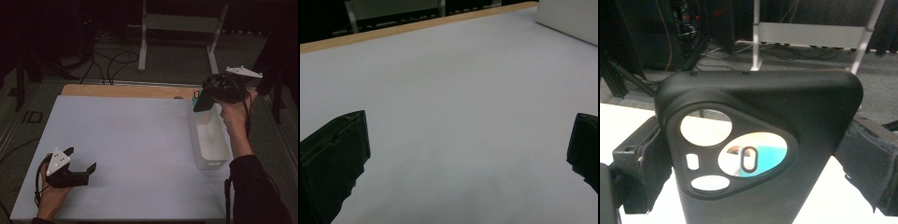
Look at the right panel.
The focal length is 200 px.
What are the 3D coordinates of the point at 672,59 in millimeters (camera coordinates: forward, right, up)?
(1526, -595, 408)

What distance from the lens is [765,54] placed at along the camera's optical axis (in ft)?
6.406

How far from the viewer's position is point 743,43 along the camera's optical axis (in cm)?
207.8

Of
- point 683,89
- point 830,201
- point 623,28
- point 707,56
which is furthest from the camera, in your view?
point 707,56

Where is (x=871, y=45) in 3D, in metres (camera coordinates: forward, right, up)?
(1.927, 1.119, 0.611)

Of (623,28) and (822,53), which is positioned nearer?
(623,28)

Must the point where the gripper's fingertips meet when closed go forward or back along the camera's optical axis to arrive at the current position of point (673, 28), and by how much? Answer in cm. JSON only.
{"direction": "forward", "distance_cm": 123.1}

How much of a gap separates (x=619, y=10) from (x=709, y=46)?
3.373 feet

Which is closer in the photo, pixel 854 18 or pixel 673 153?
pixel 673 153

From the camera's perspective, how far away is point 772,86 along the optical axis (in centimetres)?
6.9

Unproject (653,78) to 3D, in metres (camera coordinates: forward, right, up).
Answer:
(1.598, -0.780, 0.270)

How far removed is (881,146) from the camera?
7.2 cm

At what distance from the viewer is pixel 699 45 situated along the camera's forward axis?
1.864 meters

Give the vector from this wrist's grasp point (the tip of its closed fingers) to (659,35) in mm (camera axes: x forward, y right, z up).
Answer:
(1248, -626, 535)

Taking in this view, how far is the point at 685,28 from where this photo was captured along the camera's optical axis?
1.670 meters

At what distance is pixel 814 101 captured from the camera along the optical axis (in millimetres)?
73

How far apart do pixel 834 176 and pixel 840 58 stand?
5.840 ft

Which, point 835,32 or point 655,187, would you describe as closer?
point 655,187

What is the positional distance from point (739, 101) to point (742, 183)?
0.131 feet

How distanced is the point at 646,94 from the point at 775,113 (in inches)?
65.94

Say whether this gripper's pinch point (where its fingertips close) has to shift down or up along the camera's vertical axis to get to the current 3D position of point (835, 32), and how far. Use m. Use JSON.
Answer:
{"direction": "up", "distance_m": 0.557}

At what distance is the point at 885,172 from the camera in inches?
2.78

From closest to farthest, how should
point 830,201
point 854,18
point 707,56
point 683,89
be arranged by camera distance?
point 683,89 < point 830,201 < point 854,18 < point 707,56

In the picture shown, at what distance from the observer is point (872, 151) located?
75 millimetres

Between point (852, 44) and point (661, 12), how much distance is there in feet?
4.318

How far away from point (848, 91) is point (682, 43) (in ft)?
5.539

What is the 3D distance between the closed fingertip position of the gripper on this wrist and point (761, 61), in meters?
1.802
